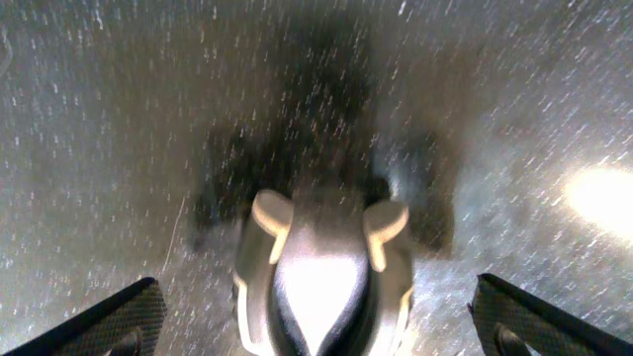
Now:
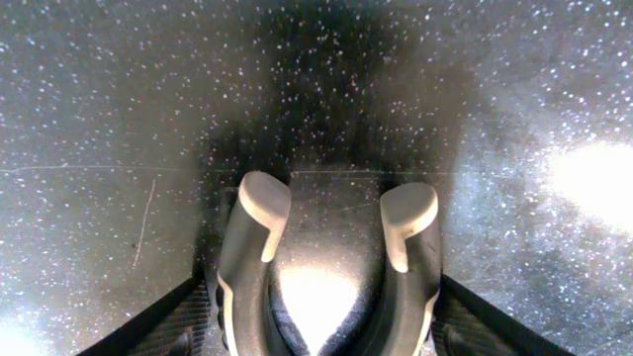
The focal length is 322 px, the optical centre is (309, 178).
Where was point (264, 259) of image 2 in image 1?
[271, 262]
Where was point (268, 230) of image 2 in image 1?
[274, 238]
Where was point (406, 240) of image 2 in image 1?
[382, 245]
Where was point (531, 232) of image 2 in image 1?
[489, 238]
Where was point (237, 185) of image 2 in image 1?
[250, 202]
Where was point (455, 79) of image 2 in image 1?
[418, 119]
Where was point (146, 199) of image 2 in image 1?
[177, 214]
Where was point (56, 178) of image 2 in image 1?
[107, 198]
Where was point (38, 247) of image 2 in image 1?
[86, 255]
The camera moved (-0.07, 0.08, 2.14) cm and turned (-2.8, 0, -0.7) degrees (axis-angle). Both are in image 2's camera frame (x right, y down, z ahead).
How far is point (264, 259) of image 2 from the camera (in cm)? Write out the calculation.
Match in image 1: (271, 262)
Lens distortion: small
With the camera's turn undone = (271, 262) rotated by (2.8, 0, 0.7) degrees = (271, 245)
Shift in y = 245 - 259 = -14 px
Pixels from centre = 245 - 178 = 67 px
Depth = (focal length × move down - pixels from centre × move ahead) / shift = (322 × 0.08 - 67 × 2.14) / (-14) = (25.76 - 143.38) / (-14) = -117.62 / (-14) = 8.4 cm
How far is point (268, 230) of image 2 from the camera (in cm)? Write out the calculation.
Match in image 1: (274, 238)
Lens distortion: small
With the camera's turn undone = (274, 238) rotated by (2.8, 0, 0.7) degrees = (274, 221)
Shift in y = 221 - 230 = -9 px, too small to triangulate
Depth by eye ≈ 7.3 cm
